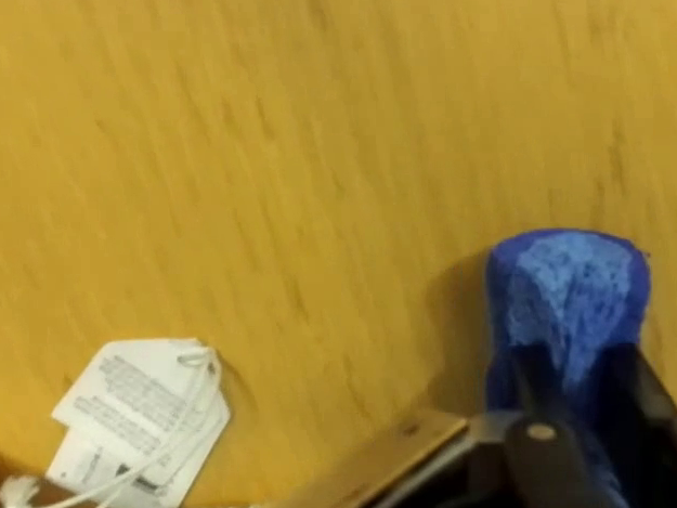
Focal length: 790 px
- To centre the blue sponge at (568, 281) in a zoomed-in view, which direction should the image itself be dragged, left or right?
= left
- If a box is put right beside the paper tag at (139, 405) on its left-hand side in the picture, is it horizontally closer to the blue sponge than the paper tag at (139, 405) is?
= no
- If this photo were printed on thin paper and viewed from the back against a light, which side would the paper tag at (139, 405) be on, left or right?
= right
